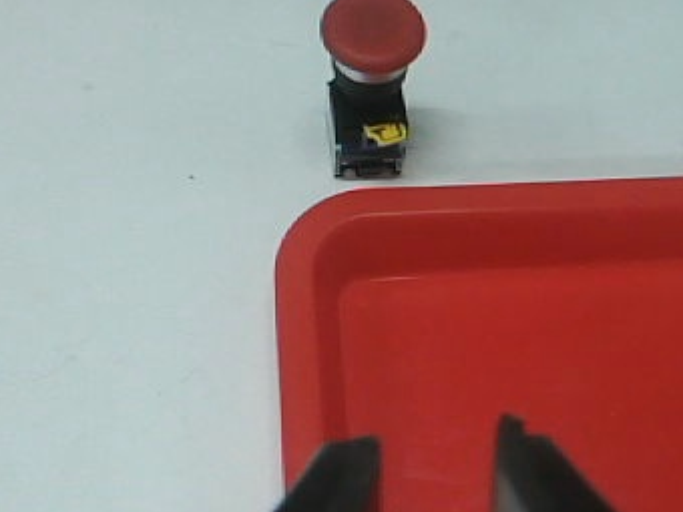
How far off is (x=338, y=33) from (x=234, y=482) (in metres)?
0.163

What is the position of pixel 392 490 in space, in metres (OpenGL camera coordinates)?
(0.018, -0.083, -0.347)

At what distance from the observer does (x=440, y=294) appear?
0.386 m

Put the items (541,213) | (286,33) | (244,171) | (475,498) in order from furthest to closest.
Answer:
(286,33)
(244,171)
(541,213)
(475,498)

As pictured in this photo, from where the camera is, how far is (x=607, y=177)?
420 millimetres

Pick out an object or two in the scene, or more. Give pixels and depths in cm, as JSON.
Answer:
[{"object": "red tray", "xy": [595, 199], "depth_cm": 37.8}]

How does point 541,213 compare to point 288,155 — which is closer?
point 541,213

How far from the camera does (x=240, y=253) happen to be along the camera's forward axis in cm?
39.4

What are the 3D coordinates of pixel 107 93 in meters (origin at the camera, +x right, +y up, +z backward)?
(-0.098, 0.069, -0.431)

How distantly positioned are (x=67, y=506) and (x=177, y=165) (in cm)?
14.3

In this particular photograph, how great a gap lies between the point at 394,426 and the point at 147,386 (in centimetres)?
9.1

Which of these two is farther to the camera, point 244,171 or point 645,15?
point 645,15

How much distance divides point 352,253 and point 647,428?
13.0 cm

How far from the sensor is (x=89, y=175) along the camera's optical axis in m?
0.410

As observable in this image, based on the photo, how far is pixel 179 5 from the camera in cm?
45.7

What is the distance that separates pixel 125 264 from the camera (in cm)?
39.0

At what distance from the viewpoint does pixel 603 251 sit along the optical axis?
39.1 centimetres

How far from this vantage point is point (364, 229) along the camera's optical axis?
37.3cm
